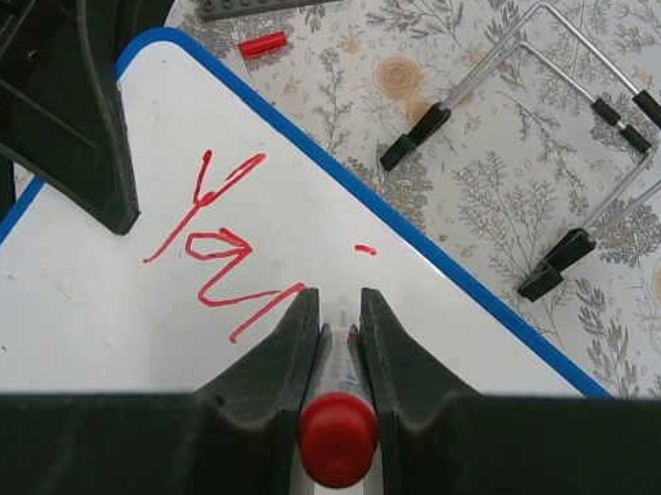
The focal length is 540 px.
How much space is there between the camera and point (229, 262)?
21.1 cm

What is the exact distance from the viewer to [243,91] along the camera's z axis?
21.1 cm

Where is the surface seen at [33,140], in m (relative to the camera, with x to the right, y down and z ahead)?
(-0.121, -0.044, 0.222)

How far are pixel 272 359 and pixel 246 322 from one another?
11.4 centimetres

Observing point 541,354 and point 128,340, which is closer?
point 541,354

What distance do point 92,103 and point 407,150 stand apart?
0.832 feet

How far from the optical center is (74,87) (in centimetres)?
21.7

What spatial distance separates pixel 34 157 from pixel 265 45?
0.28 metres

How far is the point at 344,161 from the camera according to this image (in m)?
0.45

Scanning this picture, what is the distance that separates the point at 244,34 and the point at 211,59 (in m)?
0.28

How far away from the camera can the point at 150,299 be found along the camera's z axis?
8.65 inches

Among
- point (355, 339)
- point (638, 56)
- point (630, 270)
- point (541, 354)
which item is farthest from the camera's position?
point (638, 56)

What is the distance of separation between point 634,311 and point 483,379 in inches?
11.93

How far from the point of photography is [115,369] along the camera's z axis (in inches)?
8.77

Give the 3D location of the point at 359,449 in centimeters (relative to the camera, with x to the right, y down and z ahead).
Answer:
(0.4, 2.7, 7.3)

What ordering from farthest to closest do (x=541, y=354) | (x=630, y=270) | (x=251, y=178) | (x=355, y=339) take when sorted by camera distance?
(x=630, y=270)
(x=251, y=178)
(x=541, y=354)
(x=355, y=339)

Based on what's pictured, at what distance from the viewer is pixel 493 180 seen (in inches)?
17.51

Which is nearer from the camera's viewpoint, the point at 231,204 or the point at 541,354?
the point at 541,354

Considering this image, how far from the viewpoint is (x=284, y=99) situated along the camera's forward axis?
46.1cm

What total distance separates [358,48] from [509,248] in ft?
0.71

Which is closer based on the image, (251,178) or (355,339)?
(355,339)

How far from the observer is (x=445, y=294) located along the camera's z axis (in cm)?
19.0

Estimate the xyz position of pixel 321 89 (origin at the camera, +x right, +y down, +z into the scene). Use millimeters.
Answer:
(-7, -136, 462)
